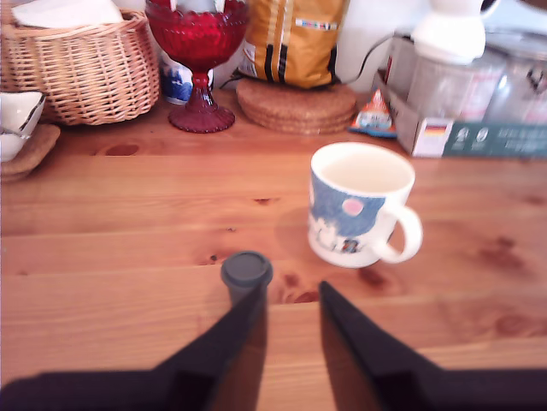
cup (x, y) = (359,206)
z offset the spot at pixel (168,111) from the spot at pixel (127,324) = 0.294 metres
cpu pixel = not in view
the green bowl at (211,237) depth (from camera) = not in the image
